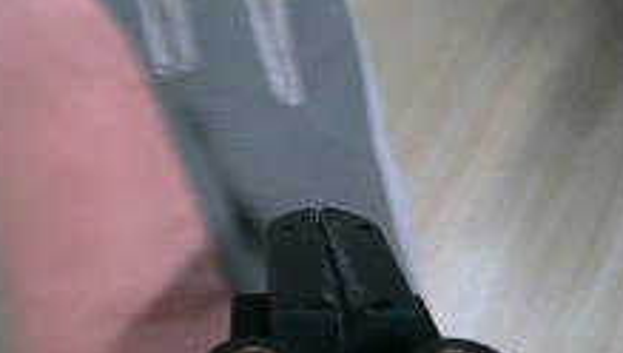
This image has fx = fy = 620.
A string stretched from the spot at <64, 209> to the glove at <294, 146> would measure 64 mm.
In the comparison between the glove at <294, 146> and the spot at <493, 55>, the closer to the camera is the glove at <294, 146>.
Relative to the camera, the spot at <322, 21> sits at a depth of 185 mm.
